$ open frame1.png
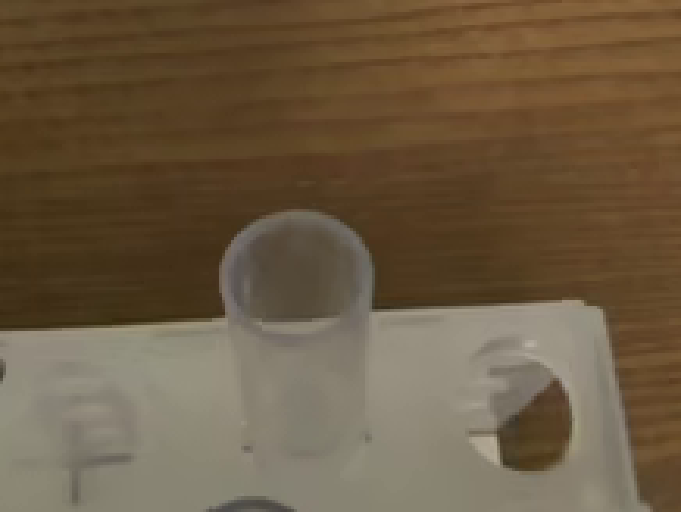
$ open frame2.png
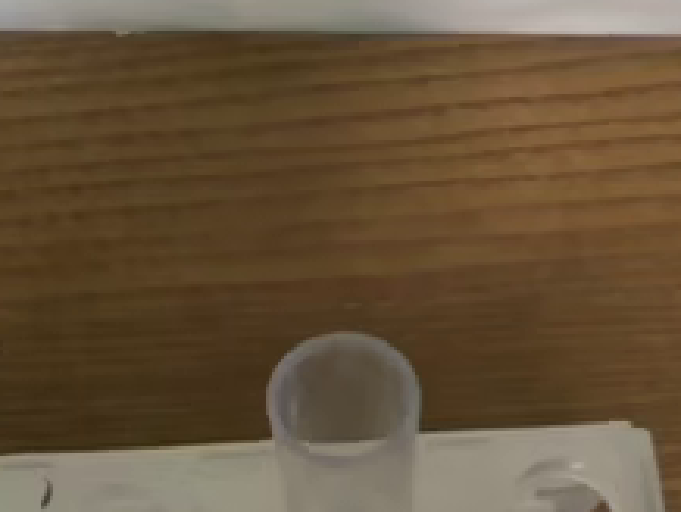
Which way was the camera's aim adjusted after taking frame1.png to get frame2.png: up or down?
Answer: Up
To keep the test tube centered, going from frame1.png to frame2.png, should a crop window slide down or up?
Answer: Down
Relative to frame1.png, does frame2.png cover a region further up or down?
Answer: Up
